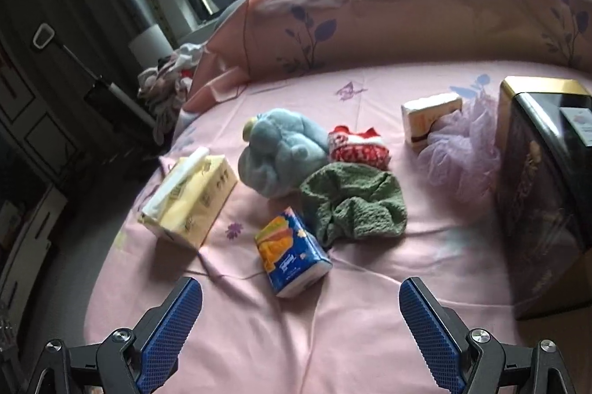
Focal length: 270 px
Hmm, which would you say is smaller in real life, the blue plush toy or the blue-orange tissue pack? blue-orange tissue pack
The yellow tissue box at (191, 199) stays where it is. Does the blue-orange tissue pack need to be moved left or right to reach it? left
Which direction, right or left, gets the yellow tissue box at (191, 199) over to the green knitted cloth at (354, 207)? right
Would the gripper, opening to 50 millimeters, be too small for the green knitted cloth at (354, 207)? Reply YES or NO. YES
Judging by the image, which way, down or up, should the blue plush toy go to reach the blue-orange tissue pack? down
